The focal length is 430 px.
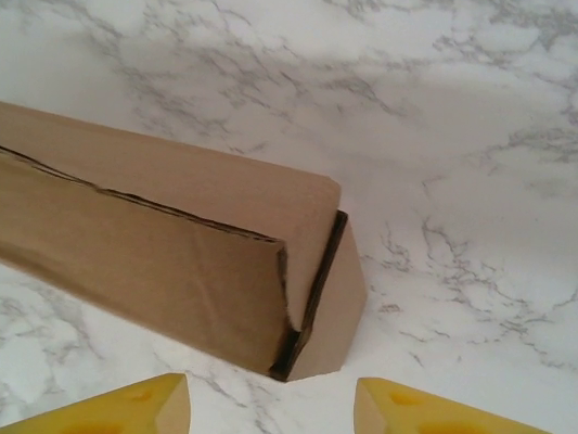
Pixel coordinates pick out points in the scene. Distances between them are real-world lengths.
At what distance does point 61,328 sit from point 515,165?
0.340 meters

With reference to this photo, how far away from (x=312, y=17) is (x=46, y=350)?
1.081ft

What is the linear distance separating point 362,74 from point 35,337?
317 millimetres

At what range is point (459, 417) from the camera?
0.071m

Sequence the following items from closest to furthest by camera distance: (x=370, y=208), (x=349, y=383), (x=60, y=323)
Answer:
(x=349, y=383) < (x=370, y=208) < (x=60, y=323)

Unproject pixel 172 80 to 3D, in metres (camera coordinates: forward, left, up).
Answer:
(0.354, 0.097, 0.113)

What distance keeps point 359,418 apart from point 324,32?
0.312 meters

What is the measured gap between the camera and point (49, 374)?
30.2cm

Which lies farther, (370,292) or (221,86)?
(221,86)

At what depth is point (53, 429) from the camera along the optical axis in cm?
6.5

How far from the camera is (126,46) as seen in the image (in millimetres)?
375

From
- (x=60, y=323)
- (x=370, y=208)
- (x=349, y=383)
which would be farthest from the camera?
(x=60, y=323)

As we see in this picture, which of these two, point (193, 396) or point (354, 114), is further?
point (354, 114)

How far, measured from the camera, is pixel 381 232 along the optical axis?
0.934 ft

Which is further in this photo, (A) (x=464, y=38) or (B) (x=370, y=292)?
(A) (x=464, y=38)

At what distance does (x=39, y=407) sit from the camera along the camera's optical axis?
0.296 metres

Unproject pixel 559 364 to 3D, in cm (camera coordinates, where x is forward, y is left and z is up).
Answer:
(24.4, -15.3, -8.3)

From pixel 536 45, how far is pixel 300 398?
0.931 feet

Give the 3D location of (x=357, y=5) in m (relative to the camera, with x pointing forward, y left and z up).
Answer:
(0.338, -0.053, 0.164)

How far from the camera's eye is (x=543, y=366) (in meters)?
0.245

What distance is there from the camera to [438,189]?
28.5 centimetres

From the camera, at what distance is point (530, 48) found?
0.300 m

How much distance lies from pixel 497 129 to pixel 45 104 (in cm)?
37.1
